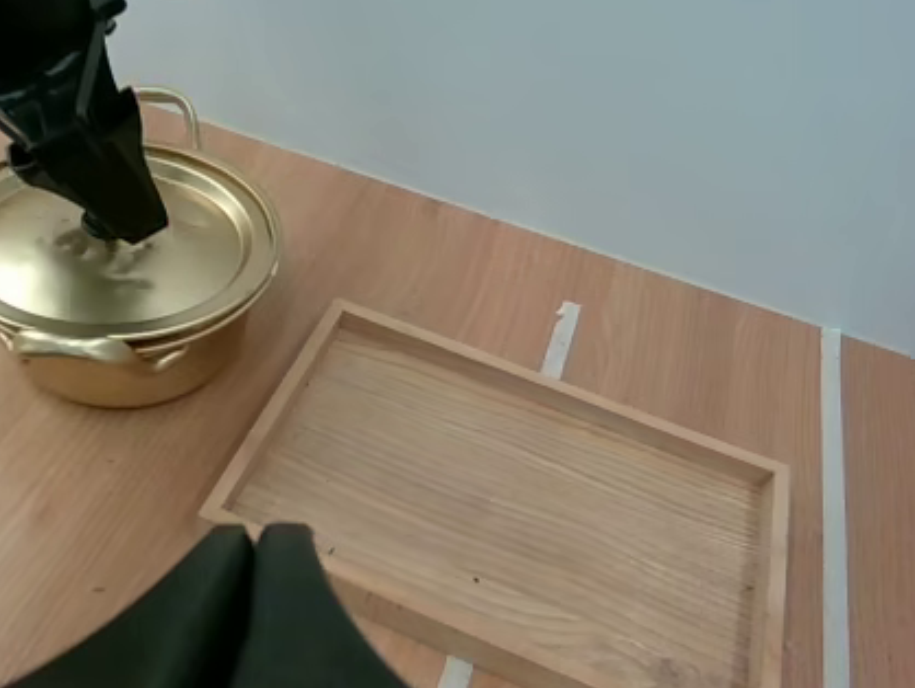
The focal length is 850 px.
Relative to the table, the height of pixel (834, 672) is 0 mm.
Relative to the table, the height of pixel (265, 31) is 86 mm.
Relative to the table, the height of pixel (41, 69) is 189 mm.
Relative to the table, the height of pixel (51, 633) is 0 mm.
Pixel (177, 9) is 83 mm above the table.
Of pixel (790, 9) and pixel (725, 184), pixel (725, 184) is lower.
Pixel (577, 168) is 57 mm above the table.
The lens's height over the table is 366 mm.
